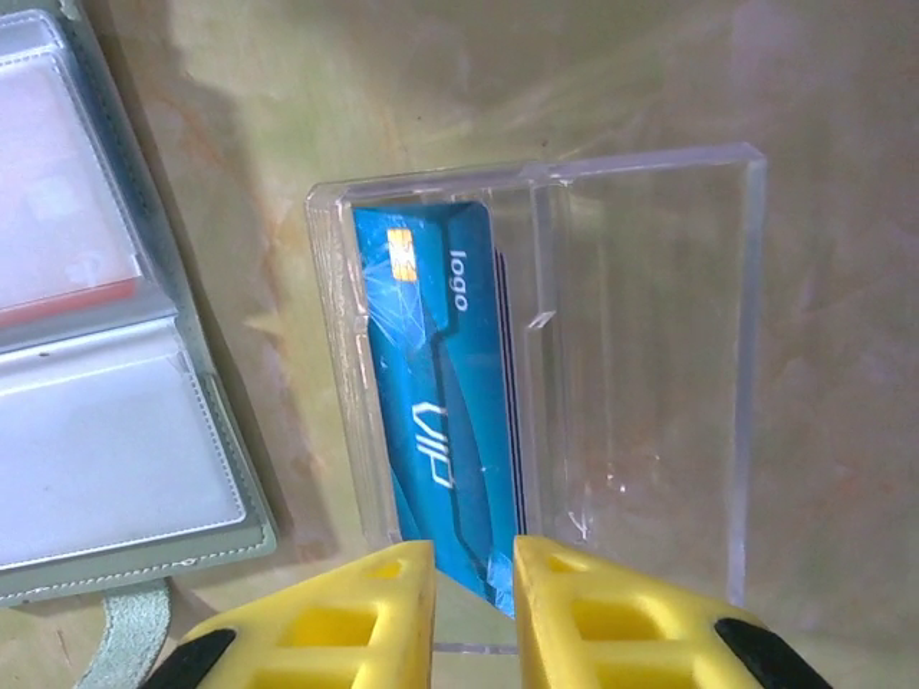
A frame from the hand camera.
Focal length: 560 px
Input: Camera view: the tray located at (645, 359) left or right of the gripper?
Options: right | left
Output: right
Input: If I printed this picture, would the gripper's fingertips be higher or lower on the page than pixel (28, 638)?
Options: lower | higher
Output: higher
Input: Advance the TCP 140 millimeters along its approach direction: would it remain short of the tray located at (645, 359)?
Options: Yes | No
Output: No
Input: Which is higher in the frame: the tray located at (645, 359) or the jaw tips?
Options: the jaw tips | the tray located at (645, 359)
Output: the tray located at (645, 359)
